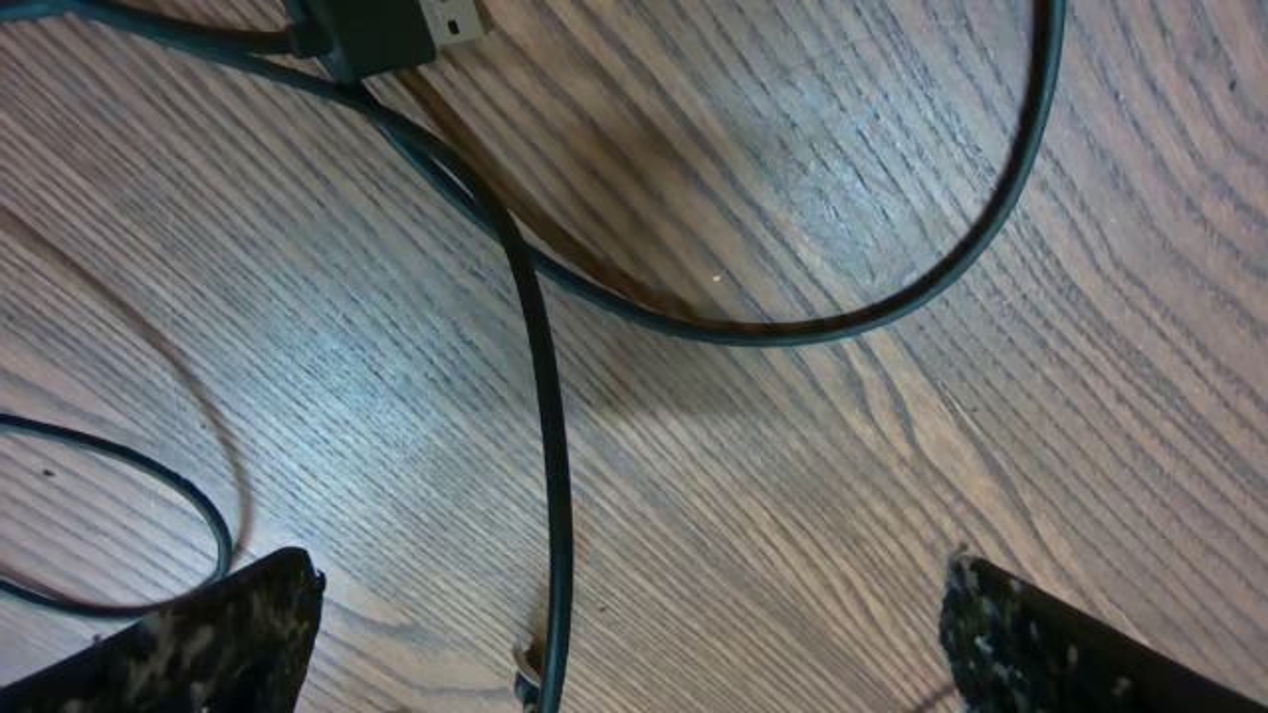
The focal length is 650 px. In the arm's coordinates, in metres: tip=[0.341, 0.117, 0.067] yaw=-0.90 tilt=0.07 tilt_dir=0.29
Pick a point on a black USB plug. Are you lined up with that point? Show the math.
Black USB plug: pixel (385, 36)
Where the gripper would land: (625, 377)
Gap right in the image: about -0.044 m
Gap up in the image: about 0.077 m
Image right, in the arm's axes = (cos(yaw), sin(yaw)) = (cos(-0.90), sin(-0.90)) = (0.622, -0.783)
Image up, in the arm's axes = (-sin(yaw), cos(yaw)) = (0.783, 0.622)
Move = gap right * image right + gap up * image up = -0.044 * (0.622, -0.783) + 0.077 * (0.783, 0.622) = (0.033, 0.082) m
New position = tip + move = (0.341, 0.117) + (0.033, 0.082) = (0.374, 0.199) m
Length of the move = sqrt(0.033^2 + 0.082^2) = 0.088 m
Lined up (within 0.02 m)? 0.088 >= 0.02, so no
